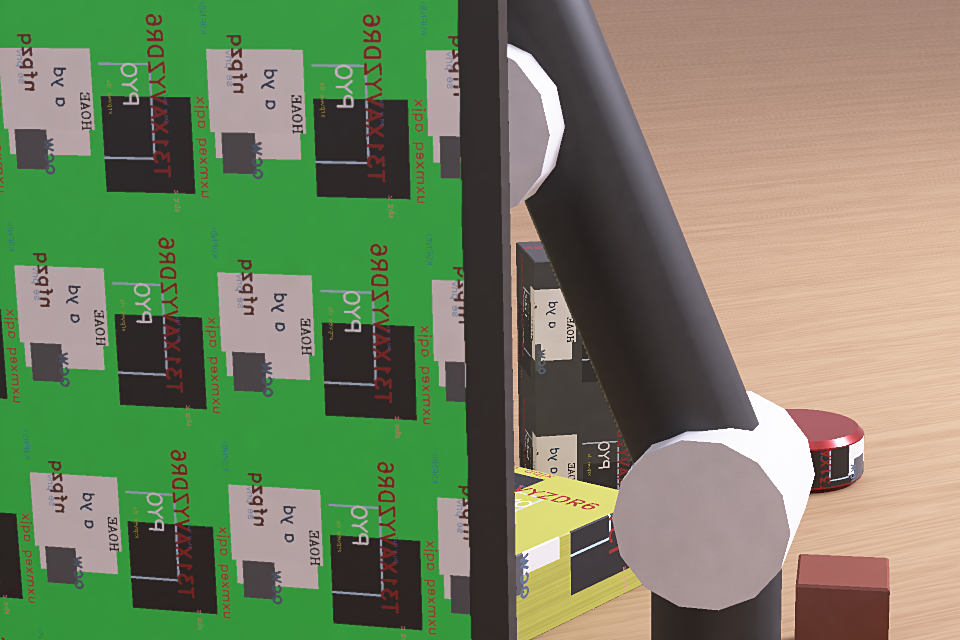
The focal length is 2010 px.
What's the distance from my viewpoint to pixel column 858, row 449? (in metres) Roughly is fine.
About 1.3m from the camera.
Please determine how far apart pixel column 27, row 592 and pixel column 453, row 594 are. (in metres) Roughly is fine.
It's about 0.1m.
Which one is closer up, pixel column 844, row 170 or pixel column 529, row 436?
Pixel column 529, row 436 is closest.
